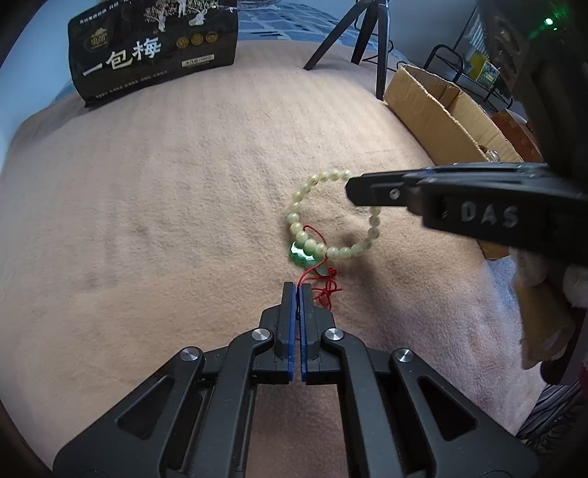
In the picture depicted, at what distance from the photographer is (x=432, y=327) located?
0.135 metres

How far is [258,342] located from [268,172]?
0.129 meters

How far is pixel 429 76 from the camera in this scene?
0.232m

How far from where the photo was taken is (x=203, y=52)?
214 mm

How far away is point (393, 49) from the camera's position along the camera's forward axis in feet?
1.694

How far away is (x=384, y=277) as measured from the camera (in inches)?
5.80

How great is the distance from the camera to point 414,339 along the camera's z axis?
0.427ft

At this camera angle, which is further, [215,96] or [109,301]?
[215,96]

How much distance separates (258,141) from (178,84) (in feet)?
0.541

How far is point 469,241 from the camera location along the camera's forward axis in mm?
178

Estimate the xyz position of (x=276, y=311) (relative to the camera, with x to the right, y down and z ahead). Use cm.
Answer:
(-0.8, 3.6, 9.7)

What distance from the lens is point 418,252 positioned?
161mm

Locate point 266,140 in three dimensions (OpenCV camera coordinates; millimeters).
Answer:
(-25, -80, 186)

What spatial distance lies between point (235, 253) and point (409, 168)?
18.4cm

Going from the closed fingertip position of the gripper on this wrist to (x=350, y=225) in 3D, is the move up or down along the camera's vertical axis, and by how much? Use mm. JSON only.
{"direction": "up", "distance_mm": 40}

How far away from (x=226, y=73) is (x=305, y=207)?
23.0cm

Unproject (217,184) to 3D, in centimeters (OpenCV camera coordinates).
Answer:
(-5.8, -3.5, 15.8)

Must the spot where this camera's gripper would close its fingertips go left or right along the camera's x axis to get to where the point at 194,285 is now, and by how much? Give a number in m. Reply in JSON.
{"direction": "left", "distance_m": 0.061}

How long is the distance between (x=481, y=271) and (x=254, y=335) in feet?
0.714

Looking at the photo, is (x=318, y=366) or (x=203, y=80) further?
(x=203, y=80)

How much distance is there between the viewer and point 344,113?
22.8 centimetres

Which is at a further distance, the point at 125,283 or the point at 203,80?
the point at 203,80

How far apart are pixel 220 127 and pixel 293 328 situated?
18.4 centimetres

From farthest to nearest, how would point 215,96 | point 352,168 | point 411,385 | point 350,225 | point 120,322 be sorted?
point 215,96
point 352,168
point 350,225
point 120,322
point 411,385

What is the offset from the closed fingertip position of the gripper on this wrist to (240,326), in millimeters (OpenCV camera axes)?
(-31, 19, -11)

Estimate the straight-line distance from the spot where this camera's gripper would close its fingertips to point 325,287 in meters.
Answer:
0.020

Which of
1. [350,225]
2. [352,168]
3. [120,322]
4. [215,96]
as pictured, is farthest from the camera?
[215,96]
